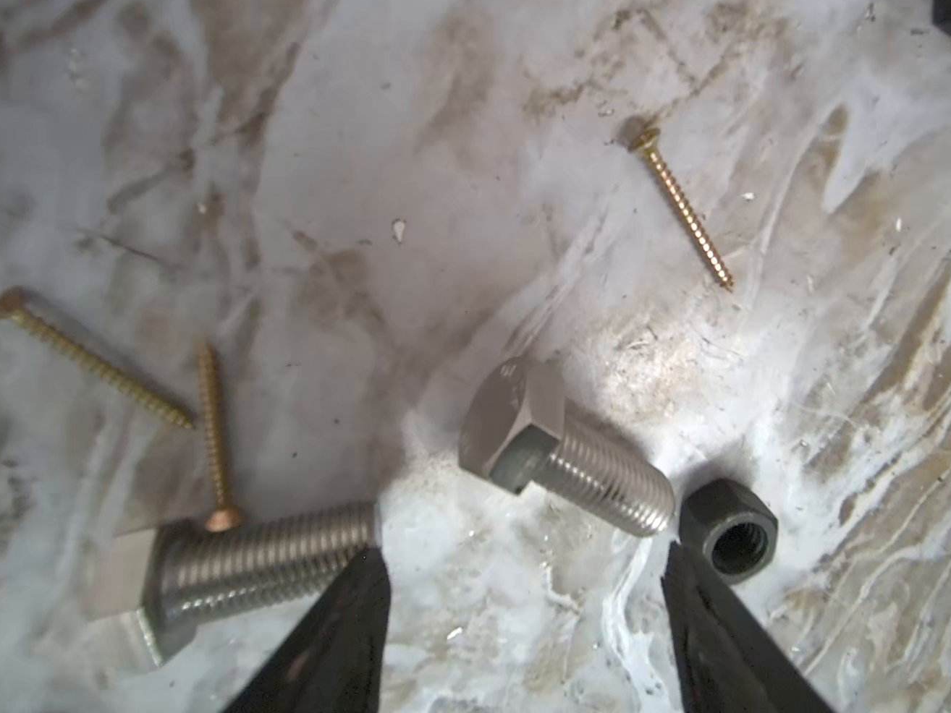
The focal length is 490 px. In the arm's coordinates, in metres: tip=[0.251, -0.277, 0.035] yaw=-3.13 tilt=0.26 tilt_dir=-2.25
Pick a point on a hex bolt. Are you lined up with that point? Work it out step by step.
Hex bolt: pixel (522, 443)
Where the gripper would land: (509, 491)
Error right in the picture ≈ 0.000 m
Error up in the picture ≈ 0.026 m
Picture right, in the arm's axes = (cos(yaw), sin(yaw)) = (cos(-3.13), sin(-3.13)) = (-1.000, -0.012)
Picture up, in the arm's axes = (-sin(yaw), cos(yaw)) = (0.012, -1.000)
Move = error right * picture right + error up * picture up = 0.000 * (-1.000, -0.012) + 0.026 * (0.012, -1.000) = (0.000, -0.026) m
Target = tip + move = (0.251, -0.277) + (0.000, -0.026) = (0.251, -0.303) m
Distance to move = sqrt(0.000^2 + (-0.026)^2) = 0.026 m
Lined up (within 0.02 m)? 0.026 >= 0.02, so no
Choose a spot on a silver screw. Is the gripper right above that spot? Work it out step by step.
Silver screw: pixel (180, 575)
Where the gripper would land: (509, 491)
Error right in the picture ≈ -0.066 m
Error up in the picture ≈ 0.001 m
Picture right, in the arm's axes = (cos(yaw), sin(yaw)) = (cos(-3.13), sin(-3.13)) = (-1.000, -0.012)
Picture up, in the arm's axes = (-sin(yaw), cos(yaw)) = (0.012, -1.000)
Move = error right * picture right + error up * picture up = -0.066 * (-1.000, -0.012) + 0.001 * (0.012, -1.000) = (0.066, 0.000) m
Target = tip + move = (0.251, -0.277) + (0.066, 0.000) = (0.317, -0.277) m
Distance to move = sqrt(0.066^2 + 0.000^2) = 0.066 m
Lined up (within 0.02 m)? 0.066 >= 0.02, so no
